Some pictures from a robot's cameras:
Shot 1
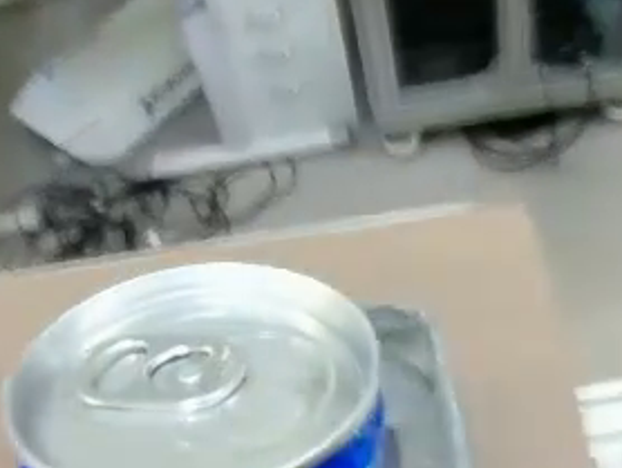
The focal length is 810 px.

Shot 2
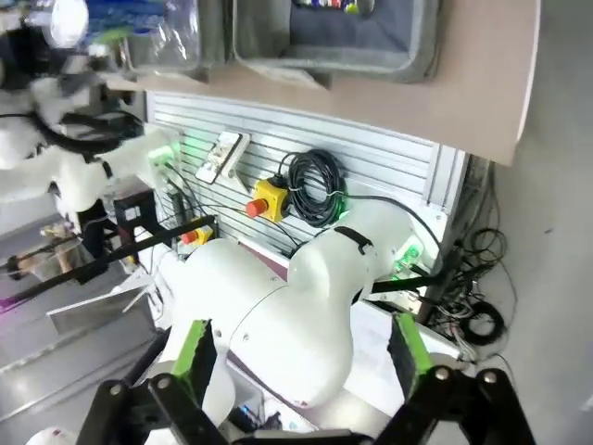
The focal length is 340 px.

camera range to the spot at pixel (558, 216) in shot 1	1.6 metres
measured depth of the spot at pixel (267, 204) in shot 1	1.8 metres
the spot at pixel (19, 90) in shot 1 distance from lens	2.2 metres
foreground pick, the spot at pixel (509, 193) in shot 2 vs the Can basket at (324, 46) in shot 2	the Can basket at (324, 46) in shot 2
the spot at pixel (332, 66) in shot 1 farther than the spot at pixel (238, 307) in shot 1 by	1.6 metres
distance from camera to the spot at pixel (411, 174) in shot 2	0.6 metres
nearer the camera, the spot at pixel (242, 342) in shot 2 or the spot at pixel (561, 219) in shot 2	the spot at pixel (242, 342) in shot 2
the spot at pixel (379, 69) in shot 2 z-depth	0.3 metres
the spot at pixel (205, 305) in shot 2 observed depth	0.4 metres
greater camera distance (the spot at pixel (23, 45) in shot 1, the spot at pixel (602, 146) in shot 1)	the spot at pixel (23, 45) in shot 1
